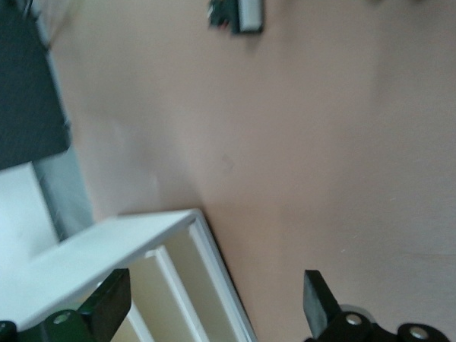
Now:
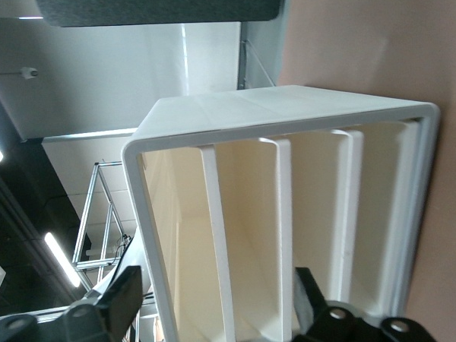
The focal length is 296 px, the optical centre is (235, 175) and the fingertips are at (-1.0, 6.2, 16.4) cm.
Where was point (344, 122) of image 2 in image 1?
[151, 245]
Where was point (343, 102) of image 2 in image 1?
[146, 228]
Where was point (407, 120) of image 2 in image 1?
[189, 223]
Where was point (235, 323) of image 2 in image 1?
out of view
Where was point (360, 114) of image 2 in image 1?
[158, 235]
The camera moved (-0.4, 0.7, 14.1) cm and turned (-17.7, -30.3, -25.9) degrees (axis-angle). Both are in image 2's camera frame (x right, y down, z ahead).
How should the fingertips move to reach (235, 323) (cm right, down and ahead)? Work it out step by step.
Same point in image 1: out of view, so can't triangulate
Depth by eye ≈ 36.5 cm
Right of the camera ≈ -0.1 cm
Down from the camera ≈ 18.5 cm
Offset = (right, down, depth) - fingertips = (-0.1, 18.5, 36.5) - (-1.0, 6.2, 16.4) = (0.9, 12.3, 20.1) cm
Between the fingers? no
